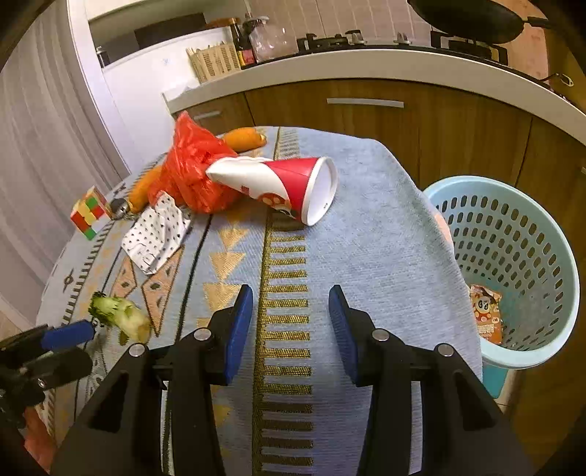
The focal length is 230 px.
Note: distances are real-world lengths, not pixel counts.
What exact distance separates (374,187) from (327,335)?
13.0cm

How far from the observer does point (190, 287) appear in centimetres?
15.4

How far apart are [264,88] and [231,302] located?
461mm

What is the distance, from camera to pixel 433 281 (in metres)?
0.117

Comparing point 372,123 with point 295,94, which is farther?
point 295,94

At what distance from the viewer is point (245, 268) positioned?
156 millimetres

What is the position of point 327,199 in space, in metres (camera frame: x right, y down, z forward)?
(0.029, -0.032, 0.181)

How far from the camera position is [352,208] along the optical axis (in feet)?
0.574

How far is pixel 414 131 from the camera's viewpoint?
31.4 cm

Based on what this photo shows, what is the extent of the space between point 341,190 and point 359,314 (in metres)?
0.125

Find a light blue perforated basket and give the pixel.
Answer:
[512, 263]

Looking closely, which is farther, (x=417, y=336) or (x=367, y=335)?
(x=417, y=336)

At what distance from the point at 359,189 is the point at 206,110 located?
0.596m

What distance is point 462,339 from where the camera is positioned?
8.9 cm

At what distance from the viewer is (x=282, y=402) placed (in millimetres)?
94

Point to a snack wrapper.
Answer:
[485,313]

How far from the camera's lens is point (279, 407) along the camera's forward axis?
3.61 inches

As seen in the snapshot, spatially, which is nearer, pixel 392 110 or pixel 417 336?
pixel 417 336

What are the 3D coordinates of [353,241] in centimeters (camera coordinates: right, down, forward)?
(4.4, 0.2, 15.4)

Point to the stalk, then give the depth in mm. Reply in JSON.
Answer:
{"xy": [123, 316], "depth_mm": 124}

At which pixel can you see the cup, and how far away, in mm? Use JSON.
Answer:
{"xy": [278, 185], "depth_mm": 141}
